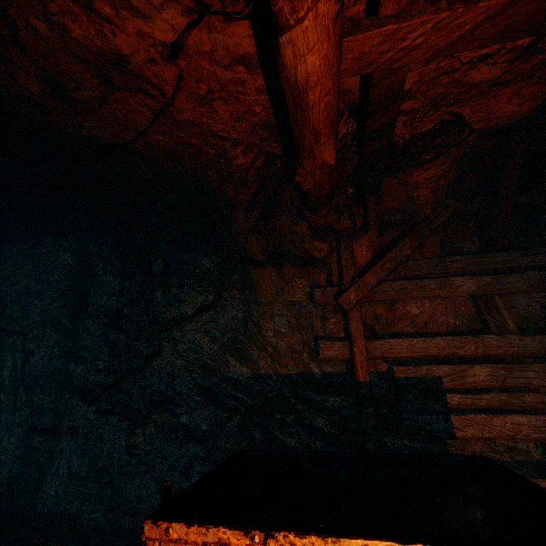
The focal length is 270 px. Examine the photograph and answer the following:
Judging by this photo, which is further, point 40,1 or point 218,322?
point 218,322

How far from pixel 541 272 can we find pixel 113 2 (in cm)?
483

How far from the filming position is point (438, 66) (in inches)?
92.1

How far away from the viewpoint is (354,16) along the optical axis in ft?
6.90

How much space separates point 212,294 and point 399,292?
110 inches

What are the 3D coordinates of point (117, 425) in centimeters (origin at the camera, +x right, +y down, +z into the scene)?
(-228, 223, 400)

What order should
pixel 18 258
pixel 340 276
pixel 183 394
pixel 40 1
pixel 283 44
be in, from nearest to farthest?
pixel 283 44 < pixel 40 1 < pixel 340 276 < pixel 183 394 < pixel 18 258

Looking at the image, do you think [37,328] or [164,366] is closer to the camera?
[164,366]

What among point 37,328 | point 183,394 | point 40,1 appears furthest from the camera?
point 37,328

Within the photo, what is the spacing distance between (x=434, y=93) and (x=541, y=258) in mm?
2321

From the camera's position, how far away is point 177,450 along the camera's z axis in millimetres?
3893

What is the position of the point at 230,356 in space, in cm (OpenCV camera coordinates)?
(-65, 128, 420)

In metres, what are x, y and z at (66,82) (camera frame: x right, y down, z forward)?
(-1.89, -1.74, 2.50)

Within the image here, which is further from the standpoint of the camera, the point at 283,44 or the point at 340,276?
the point at 340,276

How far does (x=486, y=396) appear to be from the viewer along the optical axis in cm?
288

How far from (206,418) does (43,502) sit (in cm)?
215

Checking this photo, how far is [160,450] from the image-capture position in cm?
390

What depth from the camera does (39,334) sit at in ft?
15.4

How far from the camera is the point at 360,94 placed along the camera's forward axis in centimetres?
267

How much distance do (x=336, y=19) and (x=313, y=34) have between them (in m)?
0.17

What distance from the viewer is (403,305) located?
369 centimetres

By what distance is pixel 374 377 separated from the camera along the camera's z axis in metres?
3.57

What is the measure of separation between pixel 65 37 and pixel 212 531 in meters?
3.36
